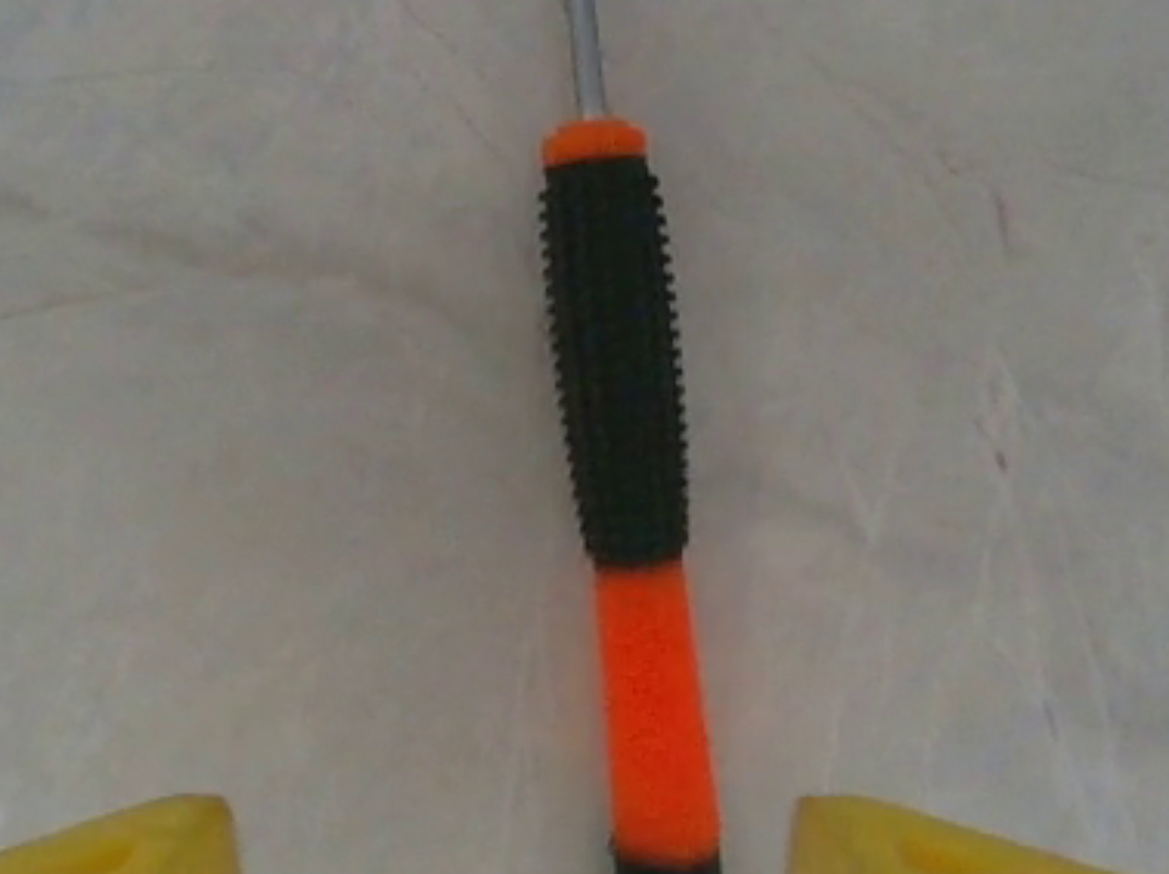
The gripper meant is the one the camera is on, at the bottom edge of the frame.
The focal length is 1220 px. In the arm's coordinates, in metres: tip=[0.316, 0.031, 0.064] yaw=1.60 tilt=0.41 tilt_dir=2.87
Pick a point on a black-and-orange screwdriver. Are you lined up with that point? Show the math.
Black-and-orange screwdriver: at (621, 556)
Going straight down, the gripper lands at: (458, 692)
Gap right in the image ~ 0.017 m
Gap up in the image ~ 0.018 m
Image right, in the arm's axes = (cos(yaw), sin(yaw)) = (cos(1.60), sin(1.60)) = (-0.029, 1.000)
Image up, in the arm's axes = (-sin(yaw), cos(yaw)) = (-1.000, -0.029)
Move = gap right * image right + gap up * image up = 0.017 * (-0.029, 1.000) + 0.018 * (-1.000, -0.029) = (-0.018, 0.016) m
New position = tip + move = (0.316, 0.031) + (-0.018, 0.016) = (0.298, 0.047) m
Distance to move = sqrt((-0.018)**2 + 0.016**2) = 0.024 m
Lined up (within 0.02 m)? 0.024 >= 0.02, so no
